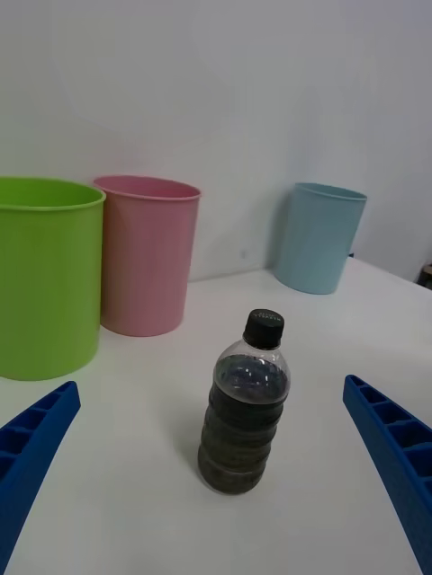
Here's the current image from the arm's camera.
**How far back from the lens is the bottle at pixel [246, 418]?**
29.5 cm

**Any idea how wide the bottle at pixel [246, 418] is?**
6.5 cm

